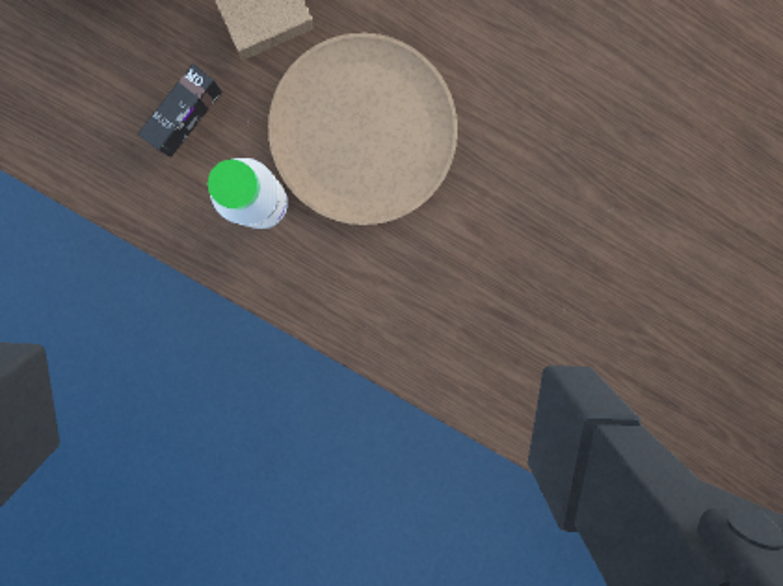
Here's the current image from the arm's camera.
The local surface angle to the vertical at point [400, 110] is 90°.
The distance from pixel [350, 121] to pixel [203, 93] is 4.7in.
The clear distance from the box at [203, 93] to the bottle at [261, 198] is 2.3in.
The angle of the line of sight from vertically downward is 9°.
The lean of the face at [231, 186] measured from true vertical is 90°.
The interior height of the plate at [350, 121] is 0.3in.
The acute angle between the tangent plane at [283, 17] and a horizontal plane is 1°.
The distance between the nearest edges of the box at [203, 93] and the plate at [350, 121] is 1.7in.
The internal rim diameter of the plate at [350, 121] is 5.9in.
